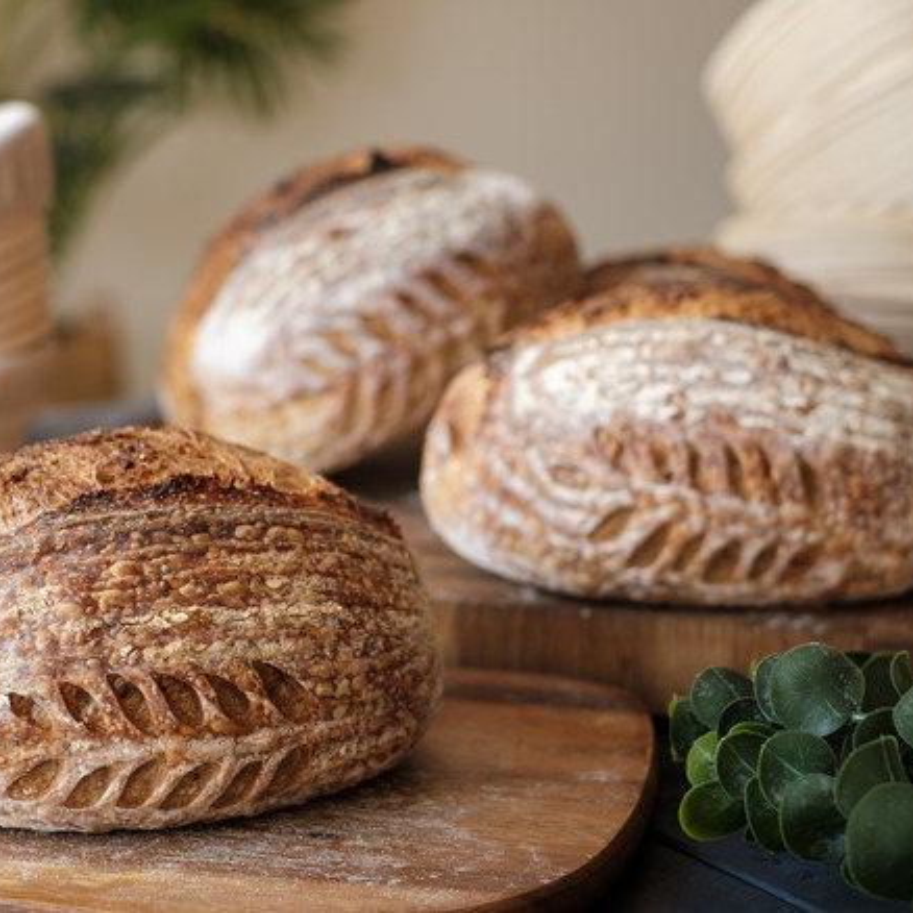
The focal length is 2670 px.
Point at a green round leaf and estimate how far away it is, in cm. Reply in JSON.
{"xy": [893, 839], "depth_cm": 88.3}
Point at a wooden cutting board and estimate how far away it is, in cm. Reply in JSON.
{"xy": [703, 634], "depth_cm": 118.3}
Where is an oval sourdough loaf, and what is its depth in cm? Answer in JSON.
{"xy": [117, 636], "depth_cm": 98.9}
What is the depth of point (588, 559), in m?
1.20
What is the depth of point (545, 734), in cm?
111.1
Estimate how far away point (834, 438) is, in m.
1.18
